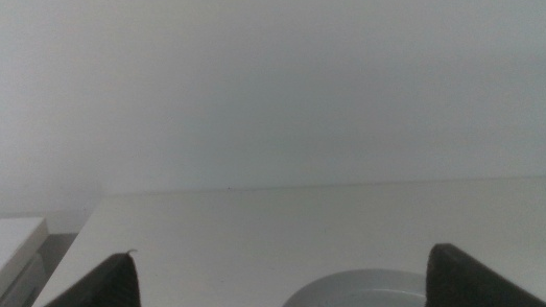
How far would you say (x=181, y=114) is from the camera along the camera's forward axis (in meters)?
0.61

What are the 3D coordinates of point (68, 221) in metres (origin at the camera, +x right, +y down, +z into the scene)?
(-0.287, 0.096, 0.661)

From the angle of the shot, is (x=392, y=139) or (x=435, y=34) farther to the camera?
(x=392, y=139)

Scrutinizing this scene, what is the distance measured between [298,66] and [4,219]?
420mm

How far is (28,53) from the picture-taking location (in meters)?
0.58

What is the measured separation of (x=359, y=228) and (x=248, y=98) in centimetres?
21.3

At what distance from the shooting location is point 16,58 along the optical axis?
577mm

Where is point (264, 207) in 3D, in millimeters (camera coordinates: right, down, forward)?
(-11, 69, 607)

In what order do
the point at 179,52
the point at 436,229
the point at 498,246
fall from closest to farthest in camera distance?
1. the point at 498,246
2. the point at 436,229
3. the point at 179,52

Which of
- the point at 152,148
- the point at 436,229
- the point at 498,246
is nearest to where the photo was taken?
the point at 498,246

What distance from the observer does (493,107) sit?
0.63m

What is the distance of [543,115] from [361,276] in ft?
1.25

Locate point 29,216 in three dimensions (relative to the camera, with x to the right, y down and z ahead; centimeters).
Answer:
(-33.9, 8.8, 65.6)

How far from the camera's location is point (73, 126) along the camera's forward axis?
24.11 inches

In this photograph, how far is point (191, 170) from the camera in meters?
0.64

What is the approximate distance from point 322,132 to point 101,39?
0.30 meters

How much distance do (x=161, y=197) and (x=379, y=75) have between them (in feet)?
1.09

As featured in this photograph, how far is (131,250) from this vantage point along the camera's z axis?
521 millimetres

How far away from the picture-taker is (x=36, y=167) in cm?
63.1

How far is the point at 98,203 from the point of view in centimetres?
65.2

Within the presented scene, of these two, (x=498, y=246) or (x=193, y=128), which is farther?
(x=193, y=128)

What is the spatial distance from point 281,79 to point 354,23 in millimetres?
111

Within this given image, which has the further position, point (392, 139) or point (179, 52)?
point (392, 139)
